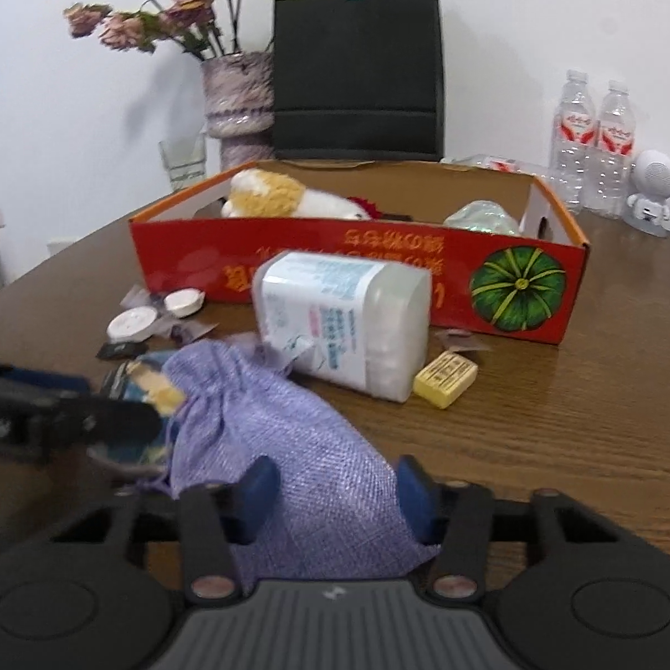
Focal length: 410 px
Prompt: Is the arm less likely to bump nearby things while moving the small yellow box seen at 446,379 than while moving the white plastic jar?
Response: yes

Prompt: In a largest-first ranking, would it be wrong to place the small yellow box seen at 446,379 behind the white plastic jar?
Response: no

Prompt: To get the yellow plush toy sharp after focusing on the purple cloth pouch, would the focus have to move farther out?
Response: yes

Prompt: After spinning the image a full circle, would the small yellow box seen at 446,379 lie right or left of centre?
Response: right

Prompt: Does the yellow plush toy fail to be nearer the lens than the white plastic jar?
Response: yes

